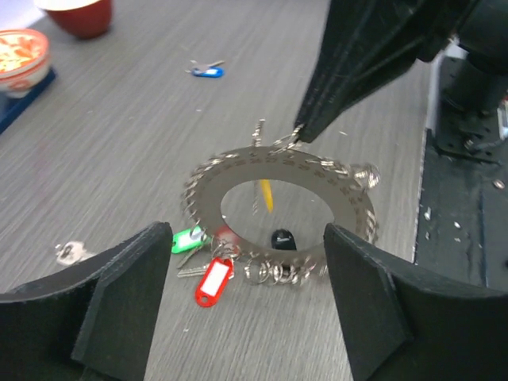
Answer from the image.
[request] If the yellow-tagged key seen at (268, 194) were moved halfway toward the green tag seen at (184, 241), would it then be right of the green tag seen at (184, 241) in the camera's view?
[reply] Yes.
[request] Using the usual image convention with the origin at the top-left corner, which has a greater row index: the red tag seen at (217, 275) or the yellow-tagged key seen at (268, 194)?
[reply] The red tag.
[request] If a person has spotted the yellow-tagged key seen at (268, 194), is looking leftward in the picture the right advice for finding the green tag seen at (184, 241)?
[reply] Yes.
